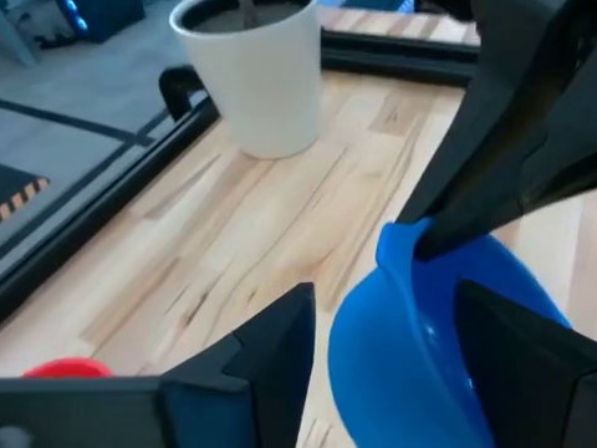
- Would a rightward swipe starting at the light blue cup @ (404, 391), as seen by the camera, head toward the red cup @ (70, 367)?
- No.
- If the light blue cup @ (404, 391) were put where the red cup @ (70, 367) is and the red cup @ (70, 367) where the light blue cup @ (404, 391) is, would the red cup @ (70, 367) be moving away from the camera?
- No.
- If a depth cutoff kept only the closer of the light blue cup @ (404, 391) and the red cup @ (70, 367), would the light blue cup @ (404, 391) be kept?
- Yes.
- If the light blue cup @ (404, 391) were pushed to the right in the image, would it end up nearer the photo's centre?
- No.
